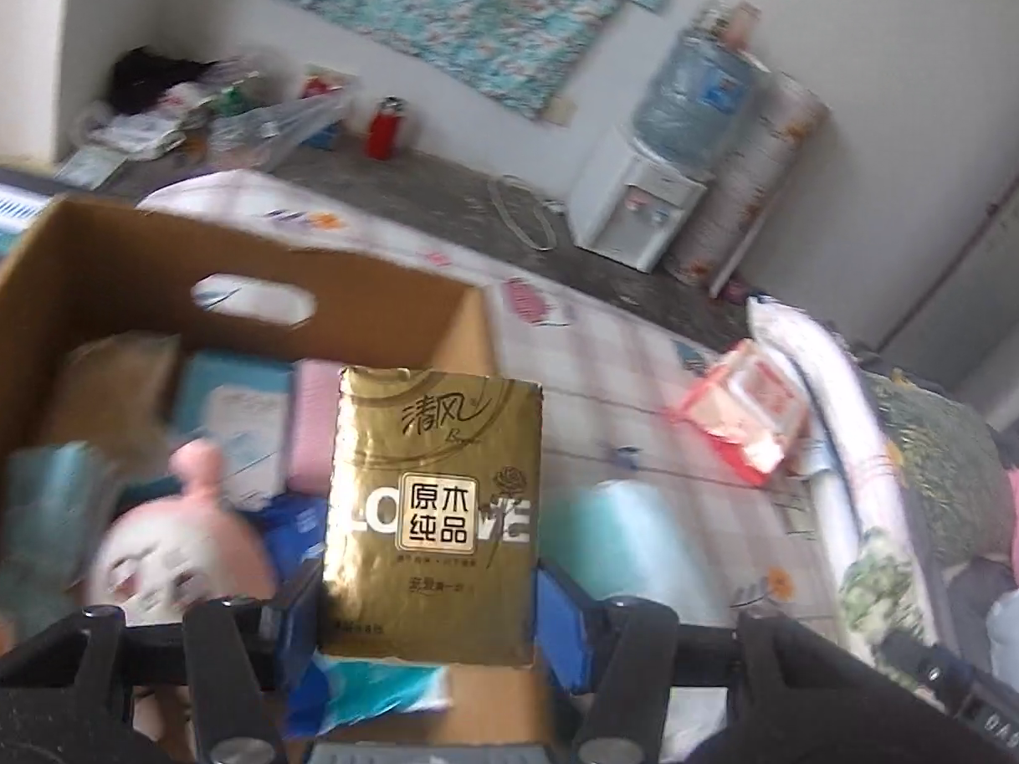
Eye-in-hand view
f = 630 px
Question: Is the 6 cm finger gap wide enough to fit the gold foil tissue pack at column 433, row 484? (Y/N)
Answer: Y

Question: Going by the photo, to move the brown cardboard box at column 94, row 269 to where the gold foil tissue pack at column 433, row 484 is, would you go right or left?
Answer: right

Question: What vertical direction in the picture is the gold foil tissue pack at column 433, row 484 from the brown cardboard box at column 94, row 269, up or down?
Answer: down

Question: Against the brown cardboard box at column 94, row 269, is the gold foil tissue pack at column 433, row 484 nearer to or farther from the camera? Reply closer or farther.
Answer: closer

